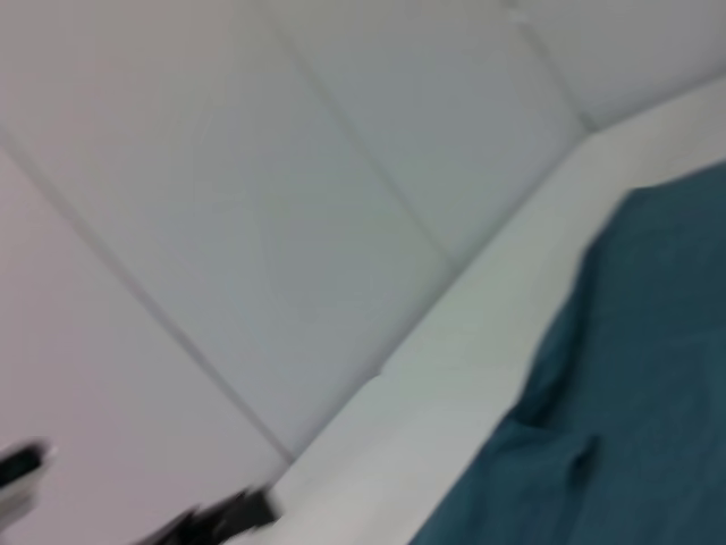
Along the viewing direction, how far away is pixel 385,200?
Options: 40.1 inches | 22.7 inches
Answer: 40.1 inches
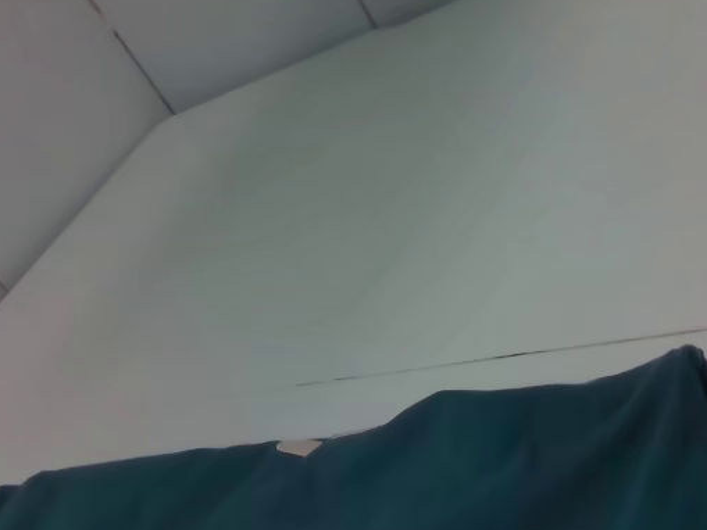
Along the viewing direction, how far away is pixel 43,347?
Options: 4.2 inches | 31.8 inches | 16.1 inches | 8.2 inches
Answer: 31.8 inches
